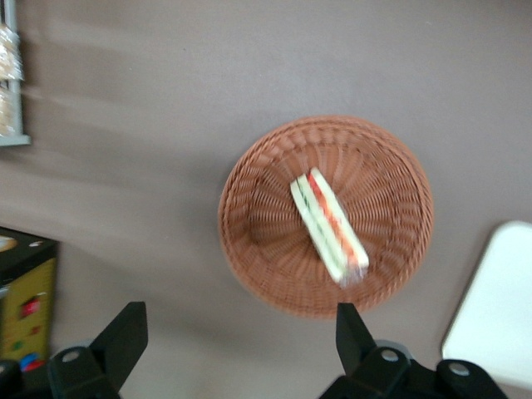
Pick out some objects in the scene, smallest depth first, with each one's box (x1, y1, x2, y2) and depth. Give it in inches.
- wrapped sandwich: [291, 168, 369, 288], 15.1 in
- black and yellow box: [0, 228, 58, 371], 17.9 in
- brown wicker basket: [219, 116, 433, 318], 18.6 in
- white tray: [442, 222, 532, 389], 21.0 in

